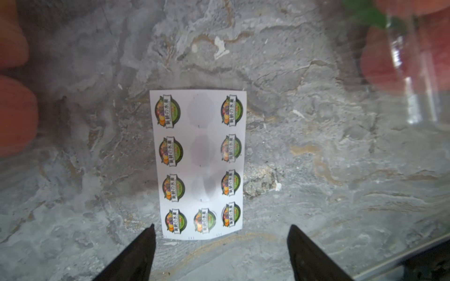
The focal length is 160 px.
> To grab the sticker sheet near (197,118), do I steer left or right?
Easy: left.
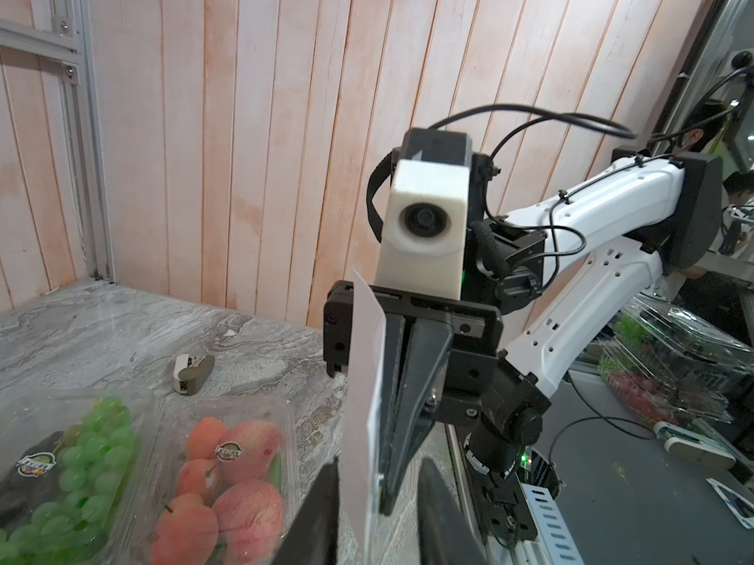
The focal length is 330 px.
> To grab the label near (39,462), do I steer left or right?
Easy: left.
